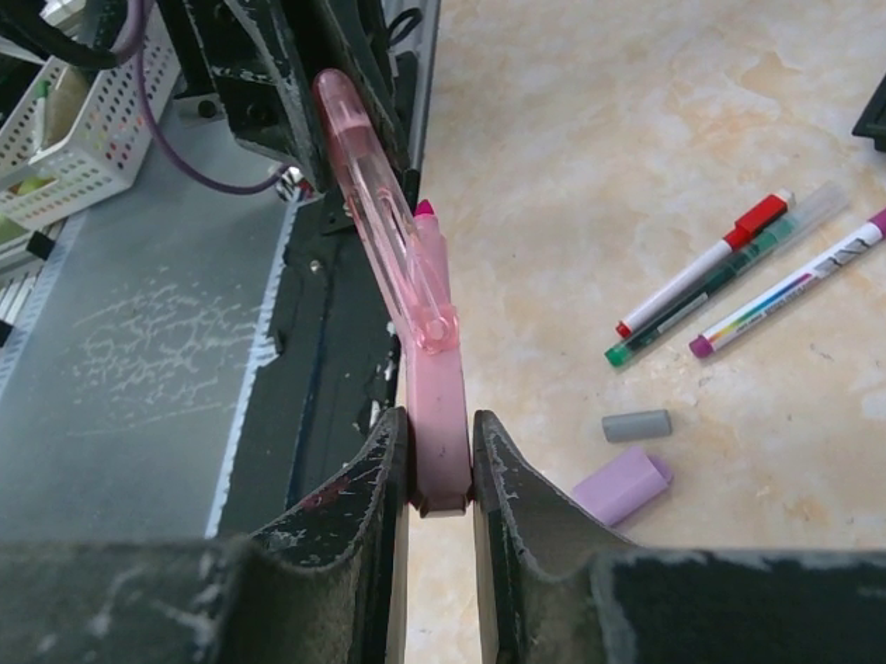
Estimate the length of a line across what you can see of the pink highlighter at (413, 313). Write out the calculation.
Real size ~ 10.0 cm
Opposite edges: (366, 111), (461, 513)
Apparent size = sqrt((461 - 366)**2 + (513 - 111)**2) = 413 px
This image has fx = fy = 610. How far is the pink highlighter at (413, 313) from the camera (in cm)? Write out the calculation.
Depth = focal length * real size / apparent size = 610 * 10.0 / 413 = 14.8 cm
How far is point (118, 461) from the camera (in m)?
0.463
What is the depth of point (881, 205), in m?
0.292
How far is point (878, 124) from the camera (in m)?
0.291
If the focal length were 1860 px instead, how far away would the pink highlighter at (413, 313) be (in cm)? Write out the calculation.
Depth = focal length * real size / apparent size = 1860 * 10.0 / 413 = 45.0 cm
